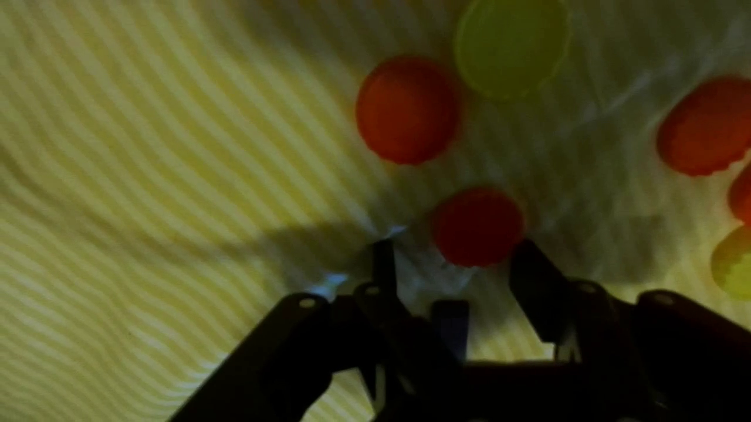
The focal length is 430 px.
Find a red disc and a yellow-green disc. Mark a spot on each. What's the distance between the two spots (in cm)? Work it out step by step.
Red disc: at (707, 126), depth ≈ 13.2 cm
Yellow-green disc: at (511, 47), depth ≈ 12.1 cm
Gap in the image plane ≈ 6.7 cm
Depth gap = 13.2 − 12.1 = 1.1 cm
Distance = √(gap in the image plane² + depth gap²) = √(6.7² + 1.1²) = 6.8 cm
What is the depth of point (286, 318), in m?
0.11
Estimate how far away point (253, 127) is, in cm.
13.4
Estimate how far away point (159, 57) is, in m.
0.12
